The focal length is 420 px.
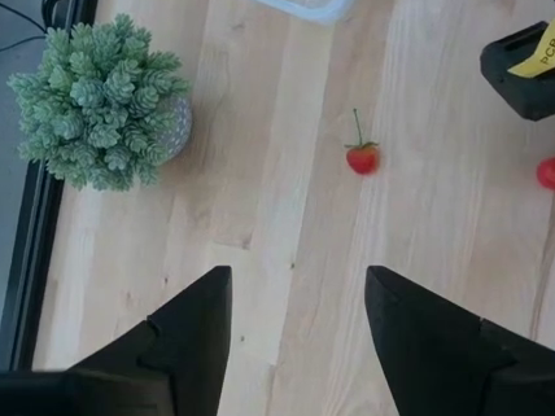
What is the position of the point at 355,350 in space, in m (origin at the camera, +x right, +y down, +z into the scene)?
(0.066, 0.120, 0.353)

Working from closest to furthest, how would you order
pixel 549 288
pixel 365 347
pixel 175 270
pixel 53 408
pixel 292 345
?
pixel 53 408 < pixel 549 288 < pixel 365 347 < pixel 292 345 < pixel 175 270

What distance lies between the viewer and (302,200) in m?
0.38

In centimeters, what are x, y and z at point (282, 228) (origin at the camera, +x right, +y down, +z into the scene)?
(0.3, 1.9, 38.7)

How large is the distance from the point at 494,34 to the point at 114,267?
0.42m

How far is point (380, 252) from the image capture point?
0.35 m

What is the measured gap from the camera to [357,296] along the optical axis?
0.36 meters

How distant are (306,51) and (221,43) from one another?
9.4 centimetres

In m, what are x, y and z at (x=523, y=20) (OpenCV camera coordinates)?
(0.189, -0.145, 0.330)

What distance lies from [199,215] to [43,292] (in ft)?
0.76

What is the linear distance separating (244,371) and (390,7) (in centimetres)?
35.2

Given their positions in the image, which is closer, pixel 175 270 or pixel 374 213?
pixel 374 213

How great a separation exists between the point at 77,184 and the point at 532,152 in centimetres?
36.6

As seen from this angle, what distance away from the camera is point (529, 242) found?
31.5cm

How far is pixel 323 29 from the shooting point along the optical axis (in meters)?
0.39

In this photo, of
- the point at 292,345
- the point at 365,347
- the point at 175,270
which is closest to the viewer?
the point at 365,347

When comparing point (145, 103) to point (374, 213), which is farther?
point (374, 213)

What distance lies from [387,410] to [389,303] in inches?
11.71

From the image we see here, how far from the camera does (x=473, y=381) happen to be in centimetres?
6.1

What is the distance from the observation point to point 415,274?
342mm

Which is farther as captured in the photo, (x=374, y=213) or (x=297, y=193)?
(x=297, y=193)

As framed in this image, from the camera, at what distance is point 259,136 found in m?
0.40

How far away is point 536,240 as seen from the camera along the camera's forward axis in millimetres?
314
